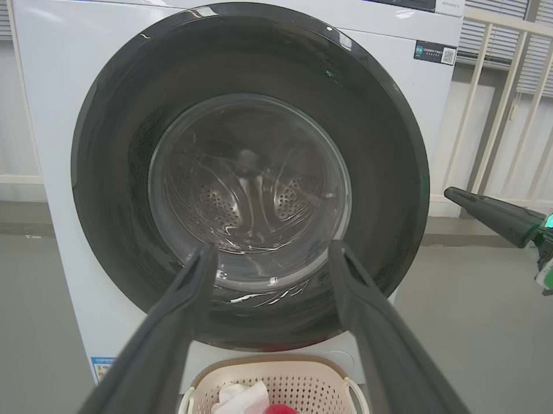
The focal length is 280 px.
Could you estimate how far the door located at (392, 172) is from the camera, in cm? 41.3 cm
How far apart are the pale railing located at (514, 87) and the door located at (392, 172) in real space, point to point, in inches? 61.1 in
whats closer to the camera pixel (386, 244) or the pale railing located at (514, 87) pixel (386, 244)
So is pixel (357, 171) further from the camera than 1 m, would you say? no
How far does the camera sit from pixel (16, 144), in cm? 134.8 cm
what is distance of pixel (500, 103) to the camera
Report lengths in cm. 141.8 cm
